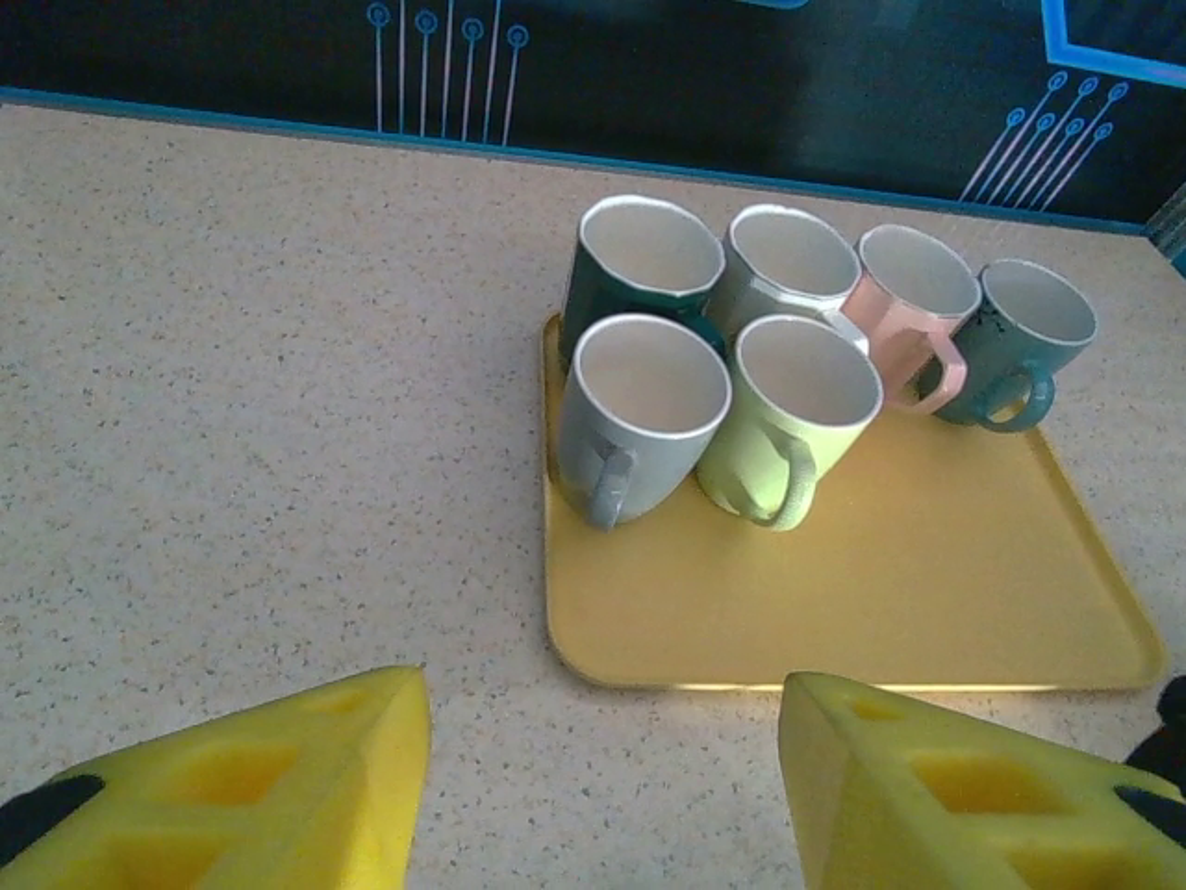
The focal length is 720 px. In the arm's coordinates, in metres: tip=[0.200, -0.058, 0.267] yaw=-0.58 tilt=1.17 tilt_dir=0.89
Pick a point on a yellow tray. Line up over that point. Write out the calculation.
Yellow tray: at (949, 564)
Where the gripper would land: below the picture
Error right in the picture ≈ 0.283 m
Error up in the picture ≈ 0.199 m
Picture right, in the arm's axes = (cos(yaw), sin(yaw)) = (cos(-0.58), sin(-0.58)) = (0.836, -0.548)
Picture up, in the arm's axes = (-sin(yaw), cos(yaw)) = (0.548, 0.836)
Move = error right × picture right + error up × picture up = 0.283 × (0.836, -0.548) + 0.199 × (0.548, 0.836) = (0.346, 0.011) m
Target = tip + move = (0.200, -0.058) + (0.346, 0.011) = (0.546, -0.047) m
Length of the move = √(0.346² + 0.011²) = 0.346 m
Lined up already (within 0.02 m)? 0.346 ≥ 0.02, so no
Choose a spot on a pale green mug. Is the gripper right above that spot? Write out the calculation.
Pale green mug: at (808, 394)
Where the gripper would land: below the picture
Error right in the picture ≈ 0.155 m
Error up in the picture ≈ 0.243 m
Picture right, in the arm's axes = (cos(yaw), sin(yaw)) = (cos(-0.58), sin(-0.58)) = (0.836, -0.548)
Picture up, in the arm's axes = (-sin(yaw), cos(yaw)) = (0.548, 0.836)
Move = error right × picture right + error up × picture up = 0.155 × (0.836, -0.548) + 0.243 × (0.548, 0.836) = (0.263, 0.118) m
Target = tip + move = (0.200, -0.058) + (0.263, 0.118) = (0.463, 0.060) m
Length of the move = √(0.263² + 0.118²) = 0.288 m
Lined up (within 0.02 m)? 0.288 ≥ 0.02, so no
